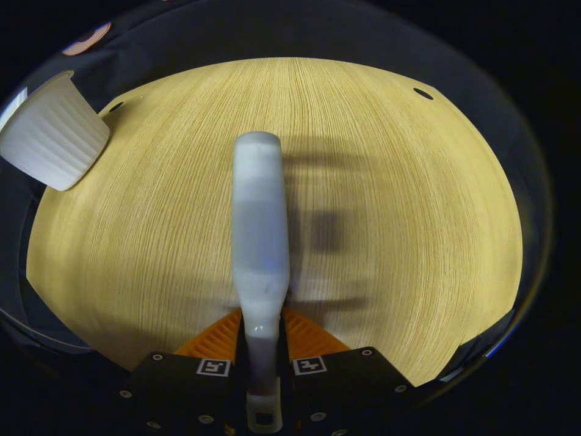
Operator: Hey, which is nearer the camera, the wooden desktop at [401, 241] or the surface at [298, 157]?
Robot: The wooden desktop at [401, 241].
Operator: Depth reading at the surface at [306, 133]?
Robot: About 21 cm.
Operator: Tell me which of the surface at [215, 147] and the surface at [206, 349] sits nearer to the lens.
Robot: The surface at [206, 349].
